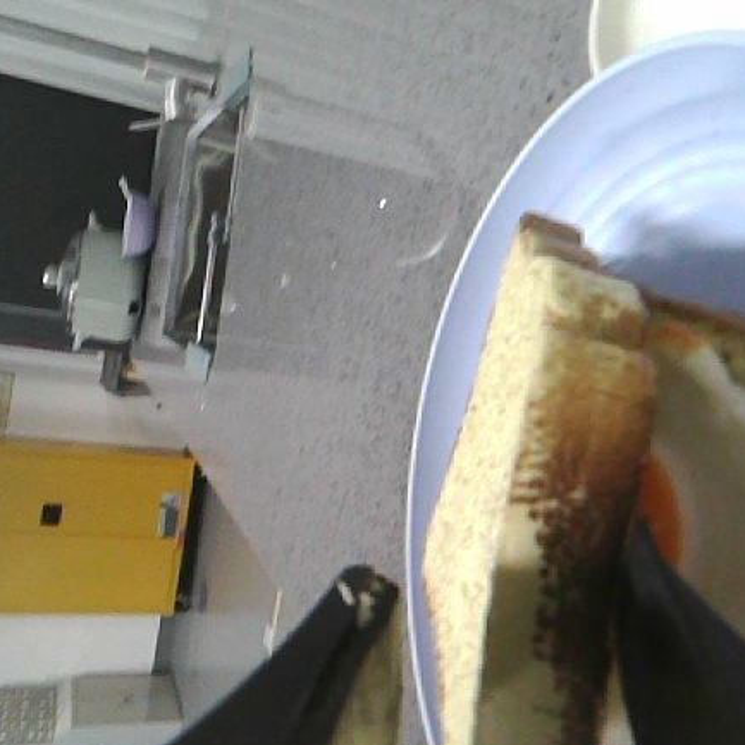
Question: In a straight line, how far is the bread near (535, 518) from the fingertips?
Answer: 2.0 centimeters away.

